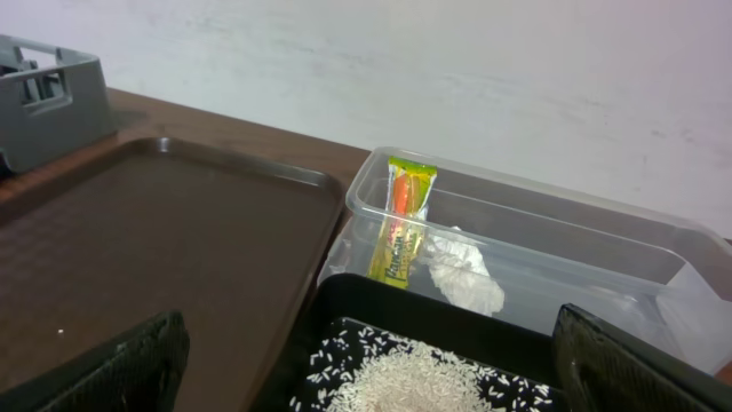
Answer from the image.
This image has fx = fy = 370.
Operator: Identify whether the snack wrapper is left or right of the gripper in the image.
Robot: right
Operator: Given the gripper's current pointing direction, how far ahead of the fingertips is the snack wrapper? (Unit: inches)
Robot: 10.2
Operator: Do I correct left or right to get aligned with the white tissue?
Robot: right
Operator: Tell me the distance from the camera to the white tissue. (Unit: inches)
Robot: 12.9
